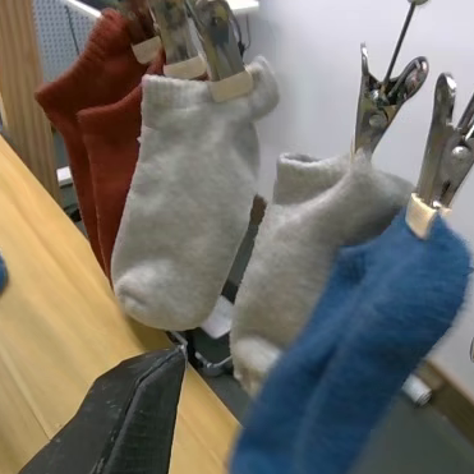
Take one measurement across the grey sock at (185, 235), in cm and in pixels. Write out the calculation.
True size ≈ 15.2 cm
Edge pixels: (169, 329), (210, 93)
Size in pixels = √((210 - 169)² + (329 - 93)²) = 240 px
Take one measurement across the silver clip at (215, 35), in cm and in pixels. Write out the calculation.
True size ≈ 2.1 cm
Edge pixels: (201, 40), (239, 28)
Size in pixels = √((239 - 201)² + (40 - 28)²) = 40 px
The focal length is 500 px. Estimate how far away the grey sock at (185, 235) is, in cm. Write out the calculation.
Distance = focal length · true size / size in pixels = 500 · 15.2 / 240 = 31.7 cm
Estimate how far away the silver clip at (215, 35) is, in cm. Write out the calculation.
Distance = focal length · true size / size in pixels = 500 · 2.1 / 40 = 26.2 cm
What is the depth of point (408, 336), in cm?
18.6
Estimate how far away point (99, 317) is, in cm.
38.9
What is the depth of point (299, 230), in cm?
26.2
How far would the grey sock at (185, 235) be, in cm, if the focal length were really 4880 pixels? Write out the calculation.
Distance = focal length · true size / size in pixels = 4880 · 15.2 / 240 = 309.1 cm
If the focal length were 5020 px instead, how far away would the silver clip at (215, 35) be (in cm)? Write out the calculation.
Distance = focal length · true size / size in pixels = 5020 · 2.1 / 40 = 263.6 cm
